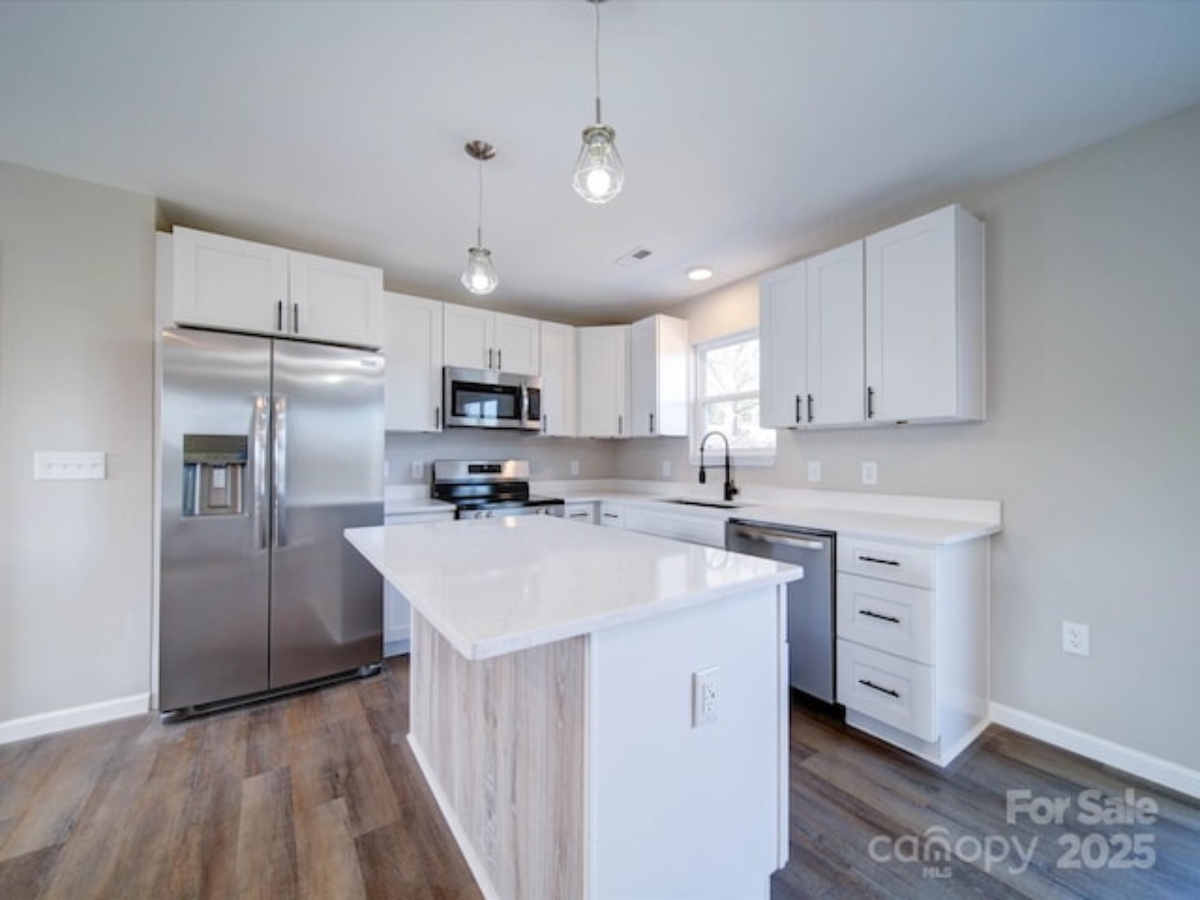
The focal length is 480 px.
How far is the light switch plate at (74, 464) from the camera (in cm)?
223.8
